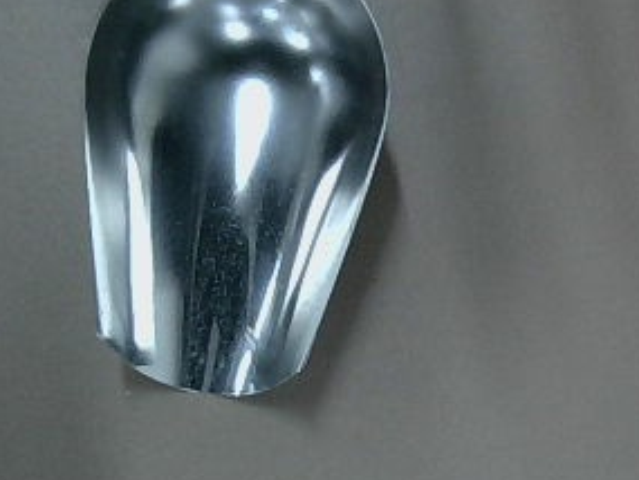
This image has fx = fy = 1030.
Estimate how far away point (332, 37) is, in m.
0.34
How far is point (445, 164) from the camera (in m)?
0.38
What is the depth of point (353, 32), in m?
0.34
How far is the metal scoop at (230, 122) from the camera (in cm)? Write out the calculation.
Physical span ~ 9.9 cm
Edges: (86, 122), (384, 122)
Apparent span = 384 - 86 = 298 px
Depth = focal length * physical span / apparent span = 1030 * 9.9 / 298 = 34.2 cm
